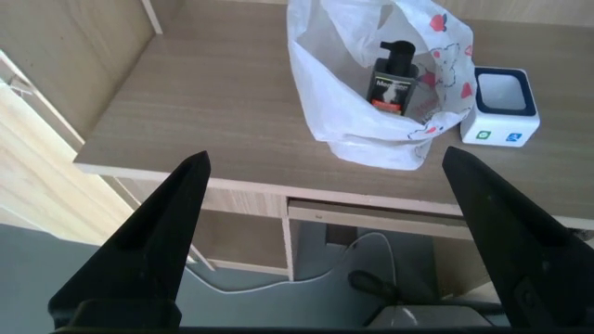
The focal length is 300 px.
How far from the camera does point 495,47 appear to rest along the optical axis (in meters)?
0.622

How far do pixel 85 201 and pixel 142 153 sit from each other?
35.8cm

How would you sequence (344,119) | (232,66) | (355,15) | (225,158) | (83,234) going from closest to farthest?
(344,119) < (225,158) < (355,15) < (232,66) < (83,234)

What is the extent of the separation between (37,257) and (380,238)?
127.2 cm

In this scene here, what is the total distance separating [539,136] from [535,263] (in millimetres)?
535

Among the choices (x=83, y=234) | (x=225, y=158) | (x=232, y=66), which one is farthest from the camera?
(x=83, y=234)

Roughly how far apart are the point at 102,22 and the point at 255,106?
0.936 ft

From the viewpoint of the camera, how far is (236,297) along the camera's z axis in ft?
3.353

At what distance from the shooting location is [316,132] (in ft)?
1.364

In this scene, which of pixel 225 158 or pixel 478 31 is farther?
pixel 478 31

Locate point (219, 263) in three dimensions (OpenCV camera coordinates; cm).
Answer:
(-25.2, 29.0, 99.8)

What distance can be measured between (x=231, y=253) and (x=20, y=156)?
1.939 feet

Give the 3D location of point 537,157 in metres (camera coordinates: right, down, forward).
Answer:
(0.371, -0.026, 0.472)

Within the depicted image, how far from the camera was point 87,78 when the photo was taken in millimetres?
492

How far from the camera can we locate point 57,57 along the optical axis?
0.434 meters

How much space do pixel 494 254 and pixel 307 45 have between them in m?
0.383

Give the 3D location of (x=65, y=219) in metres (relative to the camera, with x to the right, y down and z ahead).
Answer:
(-0.659, 0.129, 0.867)

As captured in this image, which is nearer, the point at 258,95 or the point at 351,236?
the point at 258,95

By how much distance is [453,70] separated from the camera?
450mm

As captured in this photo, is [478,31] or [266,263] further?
[266,263]

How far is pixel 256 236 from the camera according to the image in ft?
3.300

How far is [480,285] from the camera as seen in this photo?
31.88 inches

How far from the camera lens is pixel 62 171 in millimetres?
576
